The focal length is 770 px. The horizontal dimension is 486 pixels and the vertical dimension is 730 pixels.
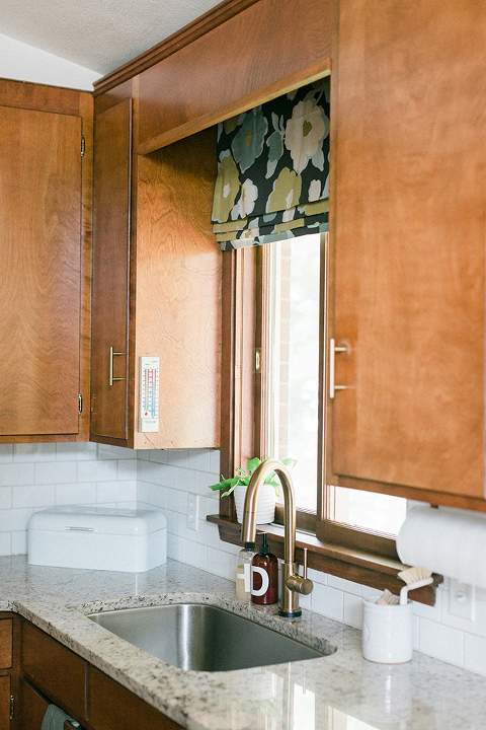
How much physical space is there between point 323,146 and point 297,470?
960 millimetres

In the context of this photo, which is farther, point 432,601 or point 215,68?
point 215,68

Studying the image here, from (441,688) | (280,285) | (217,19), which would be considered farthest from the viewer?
(280,285)

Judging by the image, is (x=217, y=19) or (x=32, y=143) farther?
(x=32, y=143)

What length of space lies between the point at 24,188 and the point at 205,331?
0.81m

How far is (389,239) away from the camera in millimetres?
1465

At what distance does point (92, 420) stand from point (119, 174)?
2.82 ft

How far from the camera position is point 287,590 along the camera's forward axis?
6.73 feet

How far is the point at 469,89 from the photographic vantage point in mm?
1301

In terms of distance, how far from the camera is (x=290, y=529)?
2039 mm

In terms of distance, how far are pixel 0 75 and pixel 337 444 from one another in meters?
2.16

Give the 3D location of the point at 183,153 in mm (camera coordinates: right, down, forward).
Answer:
(-198, -707, 2592)

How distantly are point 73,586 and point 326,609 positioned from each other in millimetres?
836

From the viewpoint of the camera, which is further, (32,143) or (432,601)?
(32,143)

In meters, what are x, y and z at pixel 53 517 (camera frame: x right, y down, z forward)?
(-0.68, 0.54, 2.77)

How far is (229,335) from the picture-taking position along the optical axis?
260 cm

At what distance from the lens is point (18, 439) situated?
2.70 meters

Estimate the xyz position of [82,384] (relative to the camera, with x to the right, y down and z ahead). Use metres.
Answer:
(-0.58, 0.07, 2.79)

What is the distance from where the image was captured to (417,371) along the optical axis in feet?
4.58

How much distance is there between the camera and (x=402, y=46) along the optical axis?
144 cm

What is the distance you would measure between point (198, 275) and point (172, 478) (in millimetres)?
812

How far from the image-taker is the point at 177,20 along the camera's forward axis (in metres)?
2.51

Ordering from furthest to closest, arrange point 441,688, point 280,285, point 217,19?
point 280,285 → point 217,19 → point 441,688
